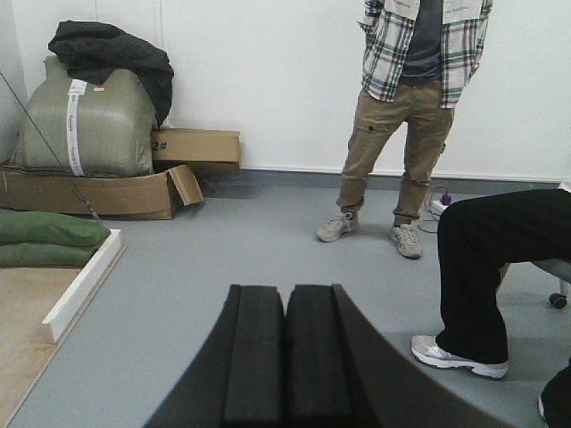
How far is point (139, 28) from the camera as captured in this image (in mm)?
2494

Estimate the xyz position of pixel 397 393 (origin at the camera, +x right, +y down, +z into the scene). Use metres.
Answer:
(0.019, 0.033, 0.075)

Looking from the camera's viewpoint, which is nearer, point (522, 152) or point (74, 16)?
point (74, 16)

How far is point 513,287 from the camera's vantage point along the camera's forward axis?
1881 millimetres

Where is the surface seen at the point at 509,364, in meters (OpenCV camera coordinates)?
(0.730, 0.535, 1.449)

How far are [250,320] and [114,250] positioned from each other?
1.966 m

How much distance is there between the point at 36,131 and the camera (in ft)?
6.868

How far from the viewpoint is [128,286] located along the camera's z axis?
174.1 cm

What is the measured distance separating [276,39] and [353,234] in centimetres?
118.7

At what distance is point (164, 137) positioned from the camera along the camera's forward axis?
8.058 ft

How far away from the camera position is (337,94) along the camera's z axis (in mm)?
2623

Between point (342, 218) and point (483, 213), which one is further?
point (342, 218)

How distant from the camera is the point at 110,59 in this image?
2257mm

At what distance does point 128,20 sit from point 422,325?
7.155 ft

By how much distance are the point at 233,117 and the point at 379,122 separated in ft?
3.653

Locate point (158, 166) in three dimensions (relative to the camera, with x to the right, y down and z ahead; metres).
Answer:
(-0.706, -0.189, 2.461)

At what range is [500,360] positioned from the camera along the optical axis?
53.59 inches

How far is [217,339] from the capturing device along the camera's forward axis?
0.093 metres

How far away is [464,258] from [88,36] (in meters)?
2.079

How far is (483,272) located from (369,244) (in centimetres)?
91.2

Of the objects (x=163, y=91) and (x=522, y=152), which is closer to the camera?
(x=163, y=91)

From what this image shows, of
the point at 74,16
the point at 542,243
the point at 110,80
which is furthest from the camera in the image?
the point at 74,16

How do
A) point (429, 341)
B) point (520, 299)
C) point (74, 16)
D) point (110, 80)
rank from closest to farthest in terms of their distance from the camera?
point (429, 341)
point (520, 299)
point (110, 80)
point (74, 16)
